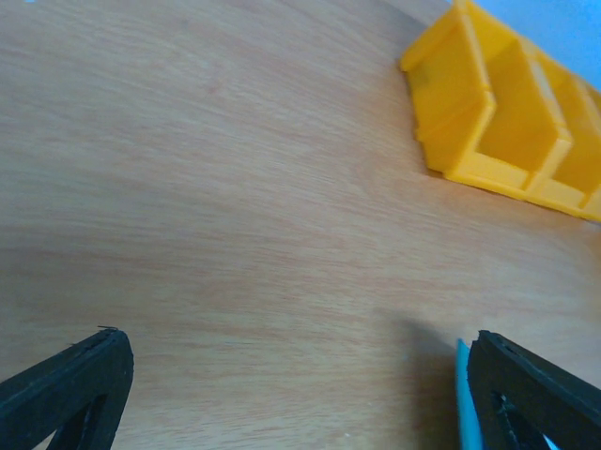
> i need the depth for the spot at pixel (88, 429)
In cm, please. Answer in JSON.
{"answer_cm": 7.9}
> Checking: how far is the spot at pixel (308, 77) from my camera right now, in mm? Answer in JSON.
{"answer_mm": 306}
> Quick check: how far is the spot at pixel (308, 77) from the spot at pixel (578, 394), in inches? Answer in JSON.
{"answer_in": 11.4}
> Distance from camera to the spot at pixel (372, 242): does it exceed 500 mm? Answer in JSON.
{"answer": false}
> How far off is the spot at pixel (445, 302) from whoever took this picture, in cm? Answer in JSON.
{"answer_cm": 29.1}
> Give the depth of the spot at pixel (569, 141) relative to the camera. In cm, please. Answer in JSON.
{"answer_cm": 34.6}
